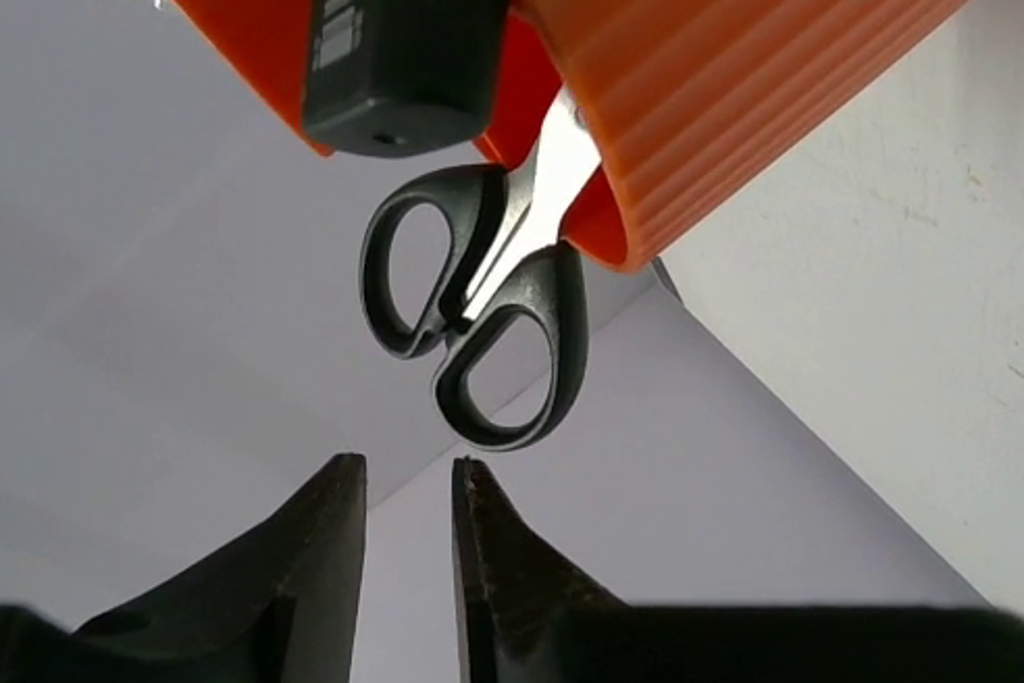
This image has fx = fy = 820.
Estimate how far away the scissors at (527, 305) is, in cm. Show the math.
Real size ≈ 5.5 cm
Opposite edges: (445, 170), (578, 388)
Size in pixels = sqrt((578 - 445)^2 + (388 - 170)^2) = 255 px
Distance = focal length * real size / size in pixels = 820 * 5.5 / 255 = 17.7 cm
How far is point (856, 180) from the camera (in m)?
0.26
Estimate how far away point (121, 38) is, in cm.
43.7
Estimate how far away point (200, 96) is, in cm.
47.7
